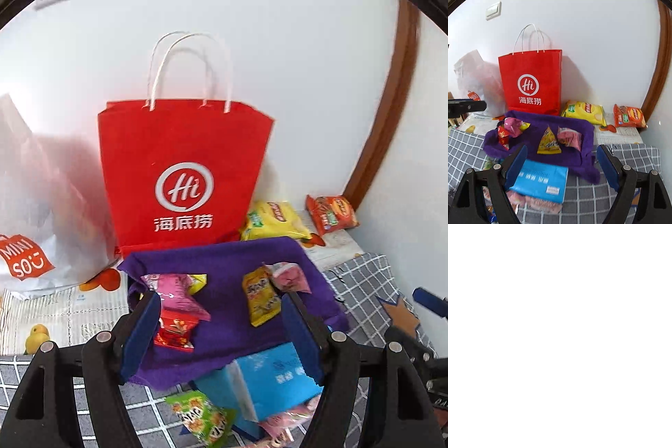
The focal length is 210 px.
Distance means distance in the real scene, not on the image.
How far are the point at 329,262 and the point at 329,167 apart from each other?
279 mm

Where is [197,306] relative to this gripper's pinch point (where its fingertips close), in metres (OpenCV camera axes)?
(-0.034, 0.066, 0.137)

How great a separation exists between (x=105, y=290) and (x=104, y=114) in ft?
0.900

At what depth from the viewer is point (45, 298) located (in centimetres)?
25.9

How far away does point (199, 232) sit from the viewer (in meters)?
0.364

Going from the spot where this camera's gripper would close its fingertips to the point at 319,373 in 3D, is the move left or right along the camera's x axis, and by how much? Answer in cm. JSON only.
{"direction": "right", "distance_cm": 3.8}

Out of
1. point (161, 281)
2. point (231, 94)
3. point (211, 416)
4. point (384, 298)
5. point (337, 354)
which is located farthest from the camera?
point (384, 298)

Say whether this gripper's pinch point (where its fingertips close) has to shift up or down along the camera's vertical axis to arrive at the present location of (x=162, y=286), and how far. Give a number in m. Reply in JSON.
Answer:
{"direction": "down", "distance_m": 0.039}

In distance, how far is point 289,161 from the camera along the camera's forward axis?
0.479 meters

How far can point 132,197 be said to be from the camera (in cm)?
27.9

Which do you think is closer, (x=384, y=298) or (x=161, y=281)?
(x=161, y=281)

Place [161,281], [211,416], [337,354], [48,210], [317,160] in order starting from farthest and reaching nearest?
[317,160] > [161,281] > [48,210] > [211,416] > [337,354]

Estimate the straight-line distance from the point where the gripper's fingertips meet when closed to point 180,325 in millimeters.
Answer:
143

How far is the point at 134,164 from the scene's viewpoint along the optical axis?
0.813ft

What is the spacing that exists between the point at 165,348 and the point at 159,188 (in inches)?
8.89

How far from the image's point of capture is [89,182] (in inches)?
12.34

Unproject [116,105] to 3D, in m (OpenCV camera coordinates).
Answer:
(-0.159, -0.180, 0.253)

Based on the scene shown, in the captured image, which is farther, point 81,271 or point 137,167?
point 81,271

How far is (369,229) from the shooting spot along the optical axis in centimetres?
59.8

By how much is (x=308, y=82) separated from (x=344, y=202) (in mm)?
390

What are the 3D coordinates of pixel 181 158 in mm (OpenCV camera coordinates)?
(-56, -87, 267)

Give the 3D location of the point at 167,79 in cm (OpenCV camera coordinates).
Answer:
(-8.6, -22.9, 26.8)

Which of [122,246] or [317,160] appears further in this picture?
[317,160]

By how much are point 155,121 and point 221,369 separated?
333mm

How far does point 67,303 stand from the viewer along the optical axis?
266 millimetres

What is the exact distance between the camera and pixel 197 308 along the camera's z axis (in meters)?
0.262

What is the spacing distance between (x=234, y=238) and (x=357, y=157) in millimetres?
499
